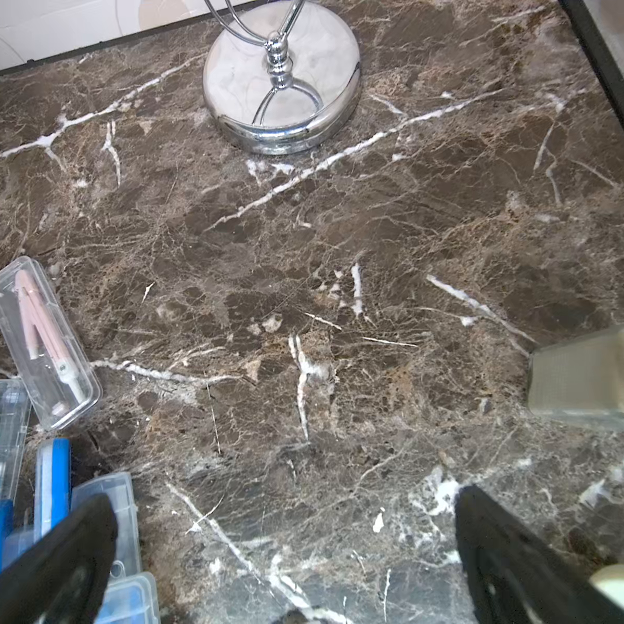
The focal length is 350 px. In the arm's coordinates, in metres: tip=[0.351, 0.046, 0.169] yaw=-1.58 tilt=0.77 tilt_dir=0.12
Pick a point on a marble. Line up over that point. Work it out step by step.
Marble: pixel (328, 297)
Spot straight below the gripper: (312, 458)
Offset right in the picture ≈ 0.014 m
Offset up in the picture ≈ 0.109 m
Picture right, in the arm's axes = (cos(yaw), sin(yaw)) = (cos(-1.58), sin(-1.58)) = (-0.009, -1.000)
Picture up, in the arm's axes = (-sin(yaw), cos(yaw)) = (1.000, -0.009)
Move = offset right × picture right + offset up × picture up = 0.014 × (-0.009, -1.000) + 0.109 × (1.000, -0.009) = (0.109, -0.015) m
New position = tip + move = (0.351, 0.046) + (0.109, -0.015) = (0.460, 0.031) m
Distance to move = √(0.109² + (-0.015)²) = 0.110 m
Lined up before moving (within 0.02 m)? 0.110 ≥ 0.02, so no
